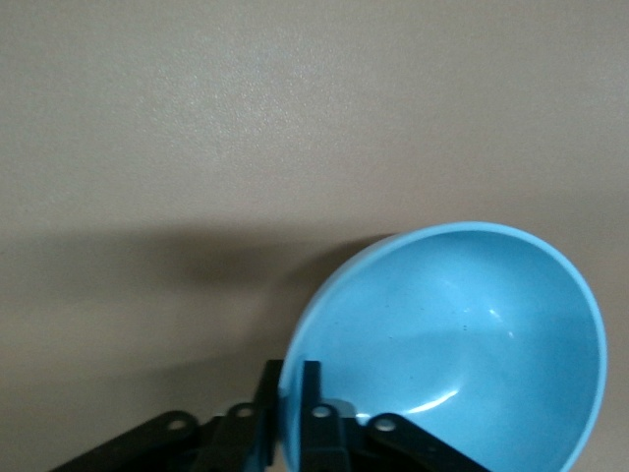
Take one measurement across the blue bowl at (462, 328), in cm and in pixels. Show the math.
Actual span ≈ 12.6 cm
Edges: (290, 346), (606, 347)
Span in the image = √((606 − 290)² + (347 − 346)²) = 316 px
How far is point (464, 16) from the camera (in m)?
0.170
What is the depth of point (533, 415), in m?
0.166
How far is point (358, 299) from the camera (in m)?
0.171
